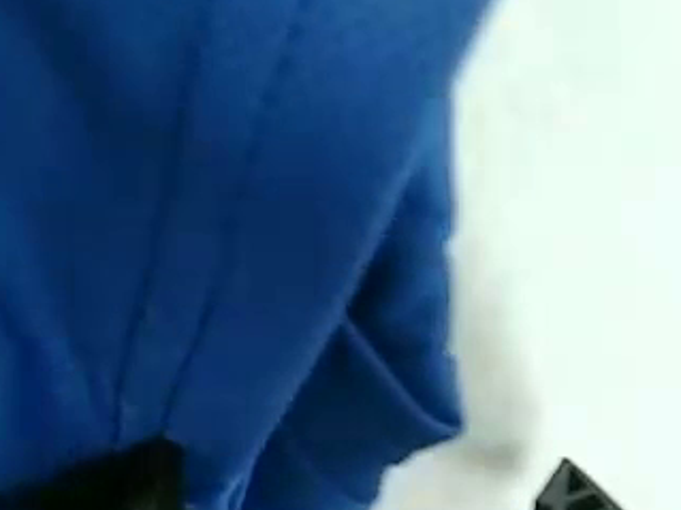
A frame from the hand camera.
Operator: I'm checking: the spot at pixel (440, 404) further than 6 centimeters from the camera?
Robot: Yes.
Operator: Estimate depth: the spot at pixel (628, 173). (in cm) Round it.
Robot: 11 centimeters.
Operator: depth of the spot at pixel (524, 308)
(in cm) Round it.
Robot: 12 centimeters.
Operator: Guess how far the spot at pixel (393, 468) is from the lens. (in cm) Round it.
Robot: 13 centimeters.
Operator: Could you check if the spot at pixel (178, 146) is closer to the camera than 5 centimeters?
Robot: No.
